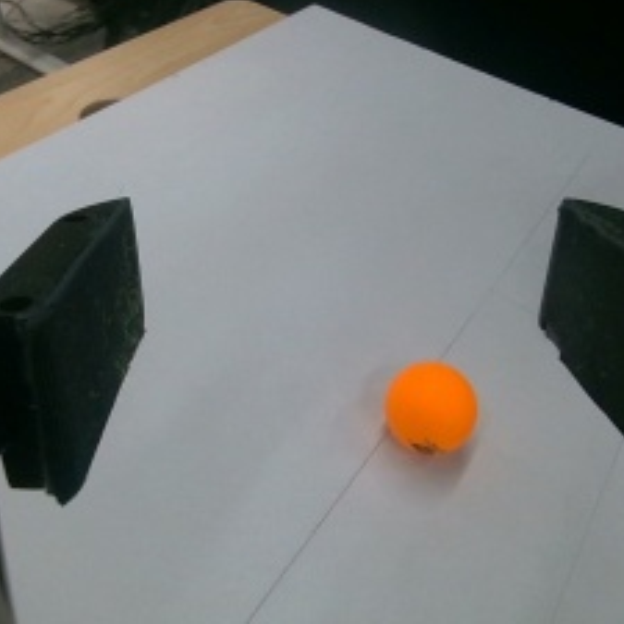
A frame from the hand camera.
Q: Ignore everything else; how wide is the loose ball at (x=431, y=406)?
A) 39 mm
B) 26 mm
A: A
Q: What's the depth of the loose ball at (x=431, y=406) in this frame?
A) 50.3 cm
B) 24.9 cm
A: B
